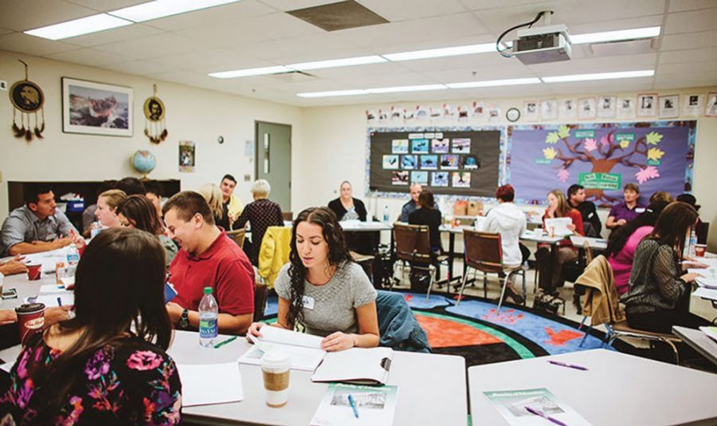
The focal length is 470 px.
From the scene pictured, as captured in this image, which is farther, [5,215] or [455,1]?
[5,215]

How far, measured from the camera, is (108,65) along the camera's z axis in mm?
5715

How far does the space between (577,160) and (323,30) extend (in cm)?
477

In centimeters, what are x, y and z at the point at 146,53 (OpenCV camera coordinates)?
(-223, -169, 501)

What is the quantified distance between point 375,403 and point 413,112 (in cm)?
715

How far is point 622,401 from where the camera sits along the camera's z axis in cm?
158

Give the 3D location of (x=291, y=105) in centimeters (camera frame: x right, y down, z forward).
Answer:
(-129, -205, 906)

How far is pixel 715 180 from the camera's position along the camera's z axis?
6.37 meters

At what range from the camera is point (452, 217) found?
789 cm

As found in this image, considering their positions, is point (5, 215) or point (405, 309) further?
point (5, 215)

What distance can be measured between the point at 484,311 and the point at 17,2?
4.86 metres

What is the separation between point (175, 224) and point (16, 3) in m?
2.56

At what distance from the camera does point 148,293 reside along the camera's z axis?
124 cm

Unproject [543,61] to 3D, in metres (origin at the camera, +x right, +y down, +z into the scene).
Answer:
(1.48, -1.20, 3.78)

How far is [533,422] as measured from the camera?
1.43m

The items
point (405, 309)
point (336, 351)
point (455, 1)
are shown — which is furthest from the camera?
point (455, 1)

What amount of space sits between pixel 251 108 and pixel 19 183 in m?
3.84

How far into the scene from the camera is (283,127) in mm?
8992

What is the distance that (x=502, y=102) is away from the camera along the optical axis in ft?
24.6

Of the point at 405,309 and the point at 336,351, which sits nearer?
the point at 336,351

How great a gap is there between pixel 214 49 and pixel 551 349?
423 cm

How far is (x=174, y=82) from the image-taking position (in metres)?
6.87

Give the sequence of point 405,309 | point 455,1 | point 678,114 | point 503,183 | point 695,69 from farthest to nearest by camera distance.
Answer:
point 503,183 > point 678,114 > point 695,69 > point 455,1 > point 405,309
